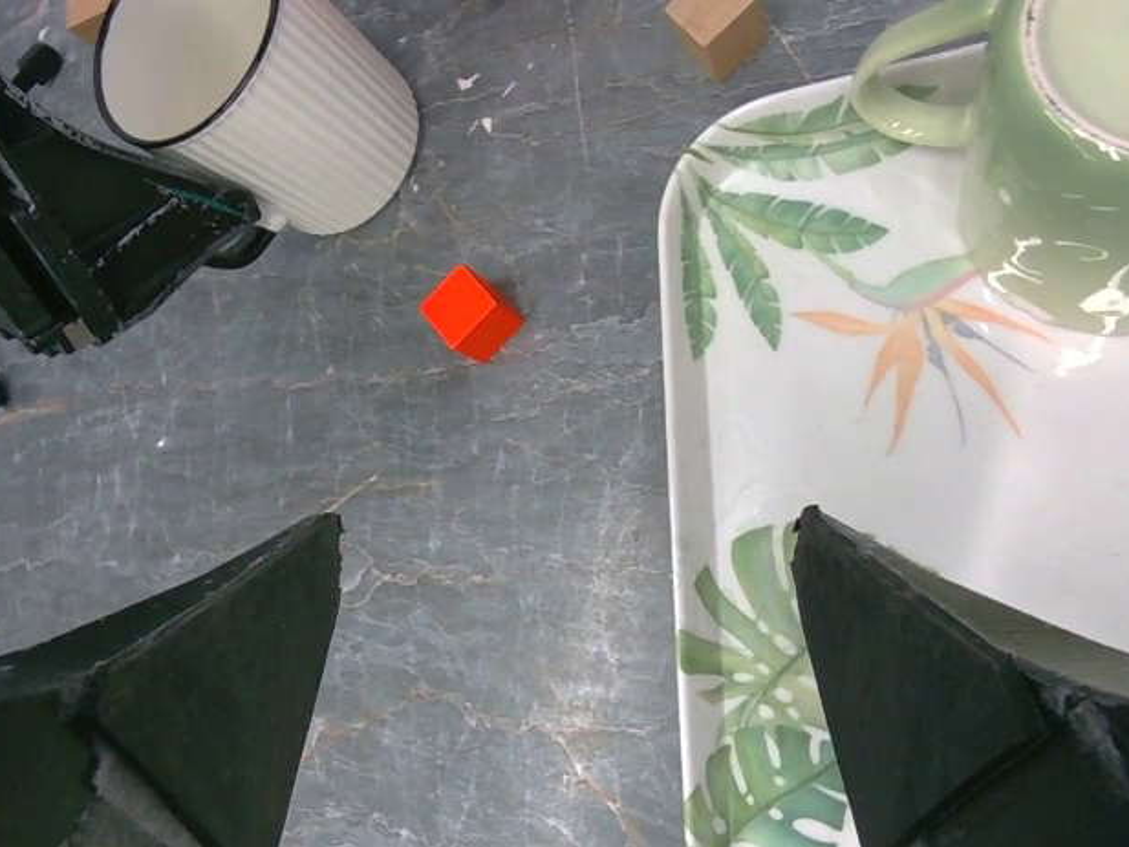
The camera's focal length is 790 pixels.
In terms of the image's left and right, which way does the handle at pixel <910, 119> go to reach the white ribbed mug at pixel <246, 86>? left
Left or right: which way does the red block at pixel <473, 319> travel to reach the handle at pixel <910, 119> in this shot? right
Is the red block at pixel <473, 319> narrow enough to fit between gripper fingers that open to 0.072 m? Yep
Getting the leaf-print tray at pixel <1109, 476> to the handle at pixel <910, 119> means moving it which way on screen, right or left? left
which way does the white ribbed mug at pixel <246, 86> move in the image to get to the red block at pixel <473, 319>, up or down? down
